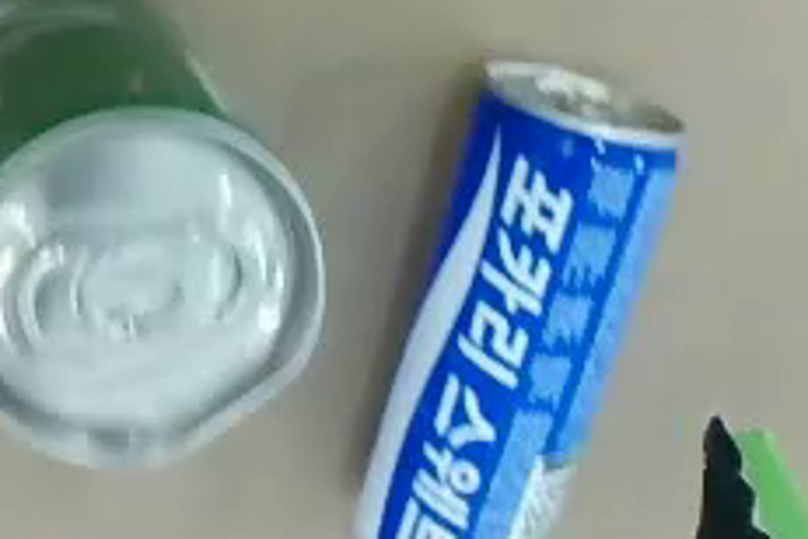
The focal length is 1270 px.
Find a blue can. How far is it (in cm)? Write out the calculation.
Position in the image: (522, 323)
Edge pixels: (419, 306), (614, 363)
Apparent size = sqrt((614 - 419)**2 + (363 - 306)**2) = 203 px
Physical size ~ 5.1 cm
Depth = focal length * physical size / apparent size = 1270 * 5.1 / 203 = 31.9 cm
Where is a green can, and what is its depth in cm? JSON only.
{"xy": [103, 239], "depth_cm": 16.6}
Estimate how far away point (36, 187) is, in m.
0.16
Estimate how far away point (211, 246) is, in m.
0.17
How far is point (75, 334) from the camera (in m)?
0.17
